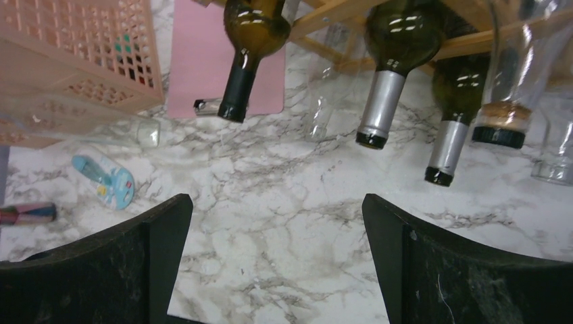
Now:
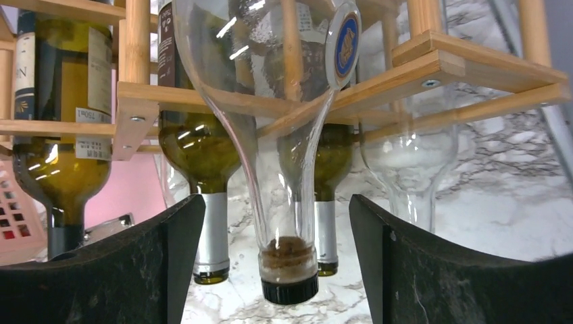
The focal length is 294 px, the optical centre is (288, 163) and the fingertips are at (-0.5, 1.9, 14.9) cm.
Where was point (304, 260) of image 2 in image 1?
[526, 118]
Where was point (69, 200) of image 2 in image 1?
[253, 51]
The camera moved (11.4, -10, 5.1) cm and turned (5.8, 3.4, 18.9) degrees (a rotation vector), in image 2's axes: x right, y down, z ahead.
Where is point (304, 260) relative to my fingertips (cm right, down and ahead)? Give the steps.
In image 1: (526, 118)
Lens distortion: small
With the camera's turn undone = (526, 118) rotated by (-5.8, -3.4, -18.9) degrees = (473, 82)
Shift in y = 82 - 260 = -178 px
Pixels from centre = 82 - 163 = -81 px
Depth = (focal length * move down - pixels from centre * move ahead) / shift = (294 * (-10) - (-81) * 5.1) / (-178) = (-2940 - (-413.1)) / (-178) = -2526.9 / (-178) = 14.2 cm
Right of the camera = (x - centre x) * depth / focal length = (304 - 288) * 14.2 / 294 = 0.8 cm
Down from the camera = (y - centre y) * depth / focal length = (260 - 163) * 14.2 / 294 = 4.7 cm
From the fingertips = (right, down, depth) - fingertips = (0.8, 4.7, 14.2) - (-0.5, 1.9, 14.9) = (1.3, 2.8, -0.7) cm
Is that point where the fingertips would close? maybe
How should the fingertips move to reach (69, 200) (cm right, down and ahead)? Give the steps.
In image 1: (253, 51)
Lens distortion: small
With the camera's turn undone = (253, 51) rotated by (-5.8, -3.4, -18.9) degrees = (208, 102)
Shift in x = 208 - 69 = 139 px
Pixels from centre = 208 - 288 = -80 px
Depth = (focal length * move right - pixels from centre * move ahead) / shift = (294 * 11.4 - (-80) * 5.1) / 139 = (3351.6 - (-408)) / 139 = 3759.6 / 139 = 27.0 cm
Right of the camera: about -20.3 cm
Down from the camera: about 3.4 cm
From the fingertips = (right, down, depth) - fingertips = (-20.3, 3.4, 27.0) - (-0.5, 1.9, 14.9) = (-19.8, 1.5, 12.1) cm
Is that point where the fingertips would close? no
